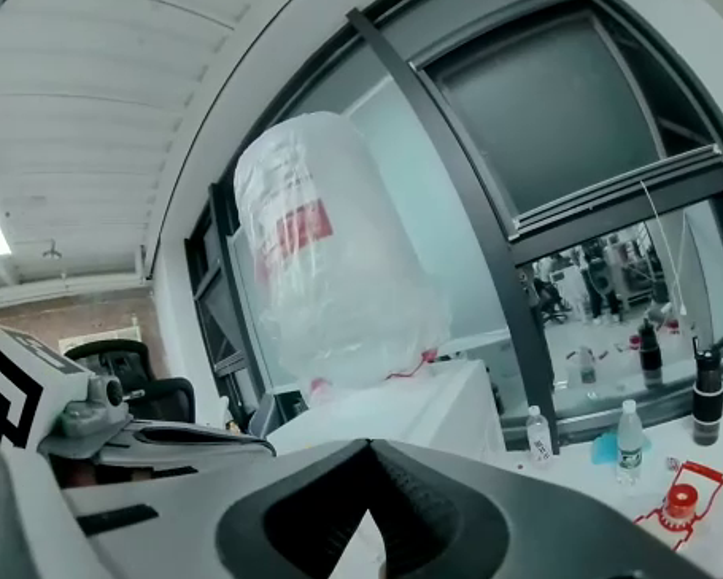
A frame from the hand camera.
Input: Estimate depth: the spot at pixel column 398, row 269. In cm, please. Digits only.
Output: 31.6
Input: Camera-to-spot at pixel column 367, row 205 range? In cm, please. Digits only.
Output: 33.0
Input: I'm trying to tell which is farther from the camera, the spot at pixel column 185, row 202 or the spot at pixel column 485, row 212.
Output: spot at pixel column 185, row 202
